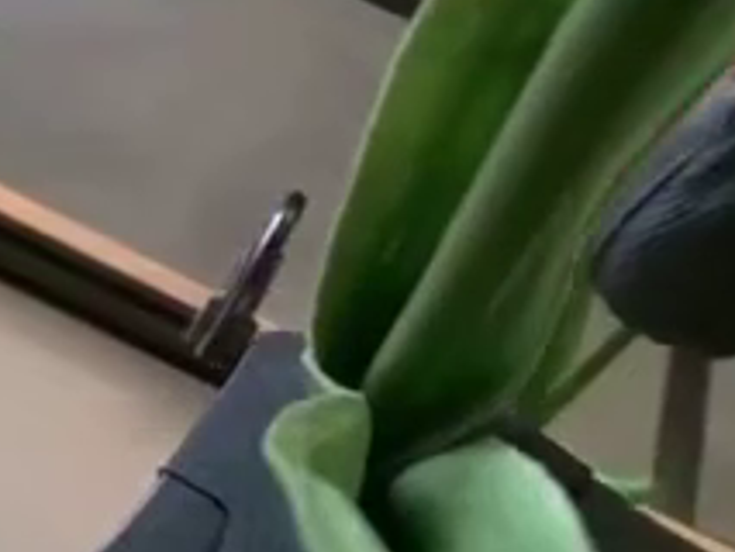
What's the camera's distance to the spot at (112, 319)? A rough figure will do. 0.5m or so.
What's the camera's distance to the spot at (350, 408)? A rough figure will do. 0.1m or so.
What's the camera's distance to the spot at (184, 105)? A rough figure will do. 1.7m or so.
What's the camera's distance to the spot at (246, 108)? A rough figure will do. 1.7m or so.
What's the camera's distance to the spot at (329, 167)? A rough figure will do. 1.7m or so.
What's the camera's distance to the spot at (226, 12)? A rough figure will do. 1.8m or so.
